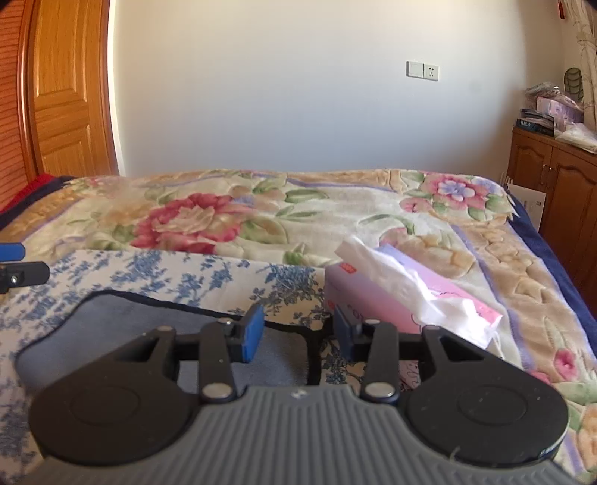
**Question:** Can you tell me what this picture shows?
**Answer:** A black and grey robot gripper faces a bed with floral covers, a tissue box and a grey cloth-like item with dark edging, in a room with a plain pale wall and wooden furniture.

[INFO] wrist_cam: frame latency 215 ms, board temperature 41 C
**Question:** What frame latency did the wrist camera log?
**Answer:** 215 ms

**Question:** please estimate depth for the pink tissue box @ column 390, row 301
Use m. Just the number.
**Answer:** 0.210

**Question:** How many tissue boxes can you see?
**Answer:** One

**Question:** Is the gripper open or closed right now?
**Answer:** Open

